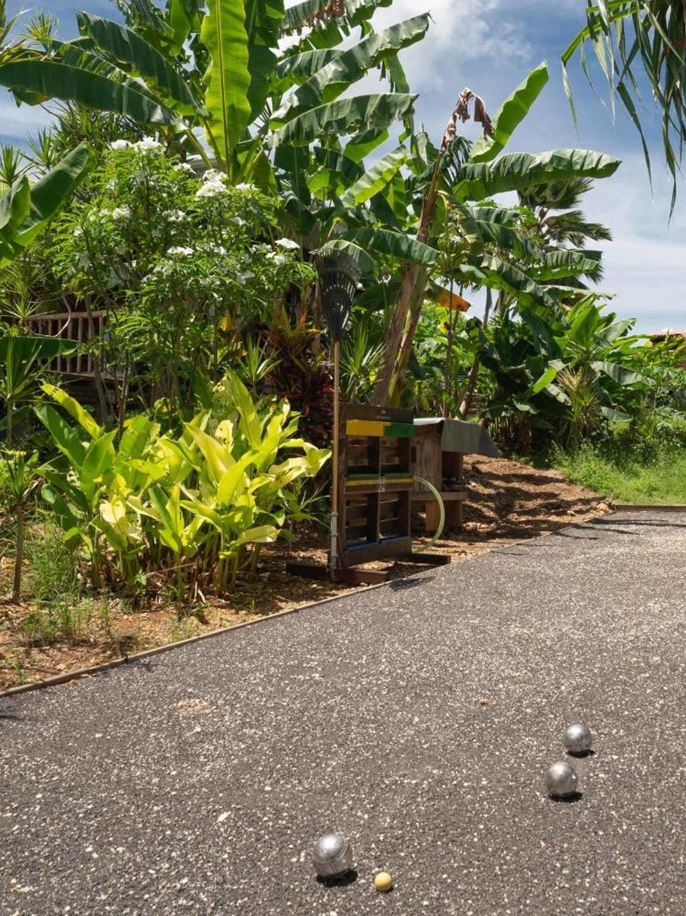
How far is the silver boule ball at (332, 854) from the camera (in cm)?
190.6
